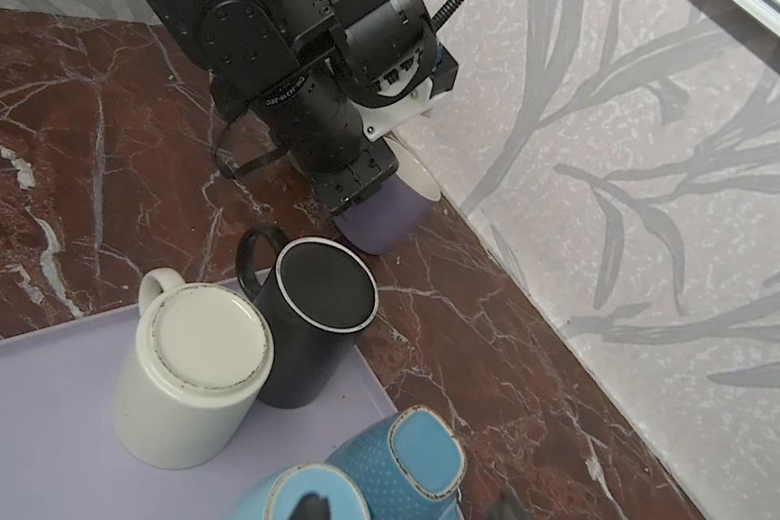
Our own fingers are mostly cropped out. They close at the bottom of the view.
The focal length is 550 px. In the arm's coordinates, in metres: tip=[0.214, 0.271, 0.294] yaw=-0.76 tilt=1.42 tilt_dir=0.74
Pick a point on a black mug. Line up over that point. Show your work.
Black mug: at (317, 297)
Going straight down, the gripper lands: below the picture
Error right in the picture: about 0.030 m
Error up in the picture: about 0.221 m
Picture right, in the arm's axes = (cos(yaw), sin(yaw)) = (cos(-0.76), sin(-0.76)) = (0.725, -0.689)
Picture up, in the arm's axes = (-sin(yaw), cos(yaw)) = (0.689, 0.725)
Move = error right * picture right + error up * picture up = 0.030 * (0.725, -0.689) + 0.221 * (0.689, 0.725) = (0.174, 0.140) m
Goal = tip + move = (0.214, 0.271) + (0.174, 0.140) = (0.388, 0.411) m
Distance to move = sqrt(0.174^2 + 0.140^2) = 0.223 m
Already lined up (within 0.02 m)? 0.223 >= 0.02, so no
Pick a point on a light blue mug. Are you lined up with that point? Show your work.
Light blue mug: at (402, 459)
Going straight down, the gripper lands: below the picture
Error right in the picture: about 0.093 m
Error up in the picture: about 0.126 m
Picture right, in the arm's axes = (cos(yaw), sin(yaw)) = (cos(-0.76), sin(-0.76)) = (0.725, -0.689)
Picture up, in the arm's axes = (-sin(yaw), cos(yaw)) = (0.689, 0.725)
Move = error right * picture right + error up * picture up = 0.093 * (0.725, -0.689) + 0.126 * (0.689, 0.725) = (0.154, 0.027) m
Goal = tip + move = (0.214, 0.271) + (0.154, 0.027) = (0.368, 0.298) m
Distance to move = sqrt(0.154^2 + 0.027^2) = 0.156 m
Lined up (within 0.02 m)? 0.156 >= 0.02, so no
